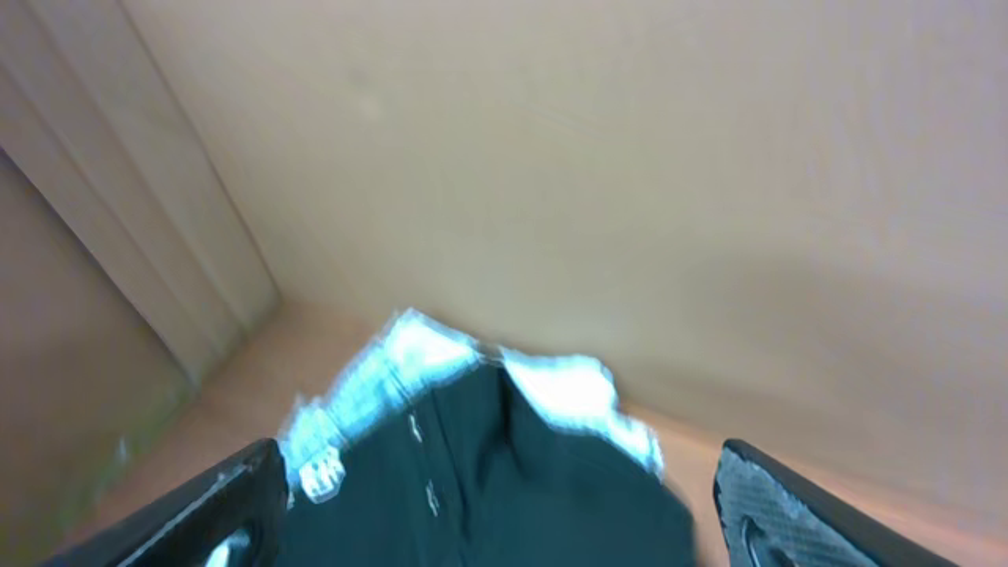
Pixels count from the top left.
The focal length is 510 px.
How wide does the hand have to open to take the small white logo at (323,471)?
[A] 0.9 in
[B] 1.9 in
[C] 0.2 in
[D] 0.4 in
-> A
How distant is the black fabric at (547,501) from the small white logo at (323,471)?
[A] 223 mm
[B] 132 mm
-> B
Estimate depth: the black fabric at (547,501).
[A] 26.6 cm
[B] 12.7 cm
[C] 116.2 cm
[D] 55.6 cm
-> A
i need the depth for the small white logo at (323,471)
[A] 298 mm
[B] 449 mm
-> A
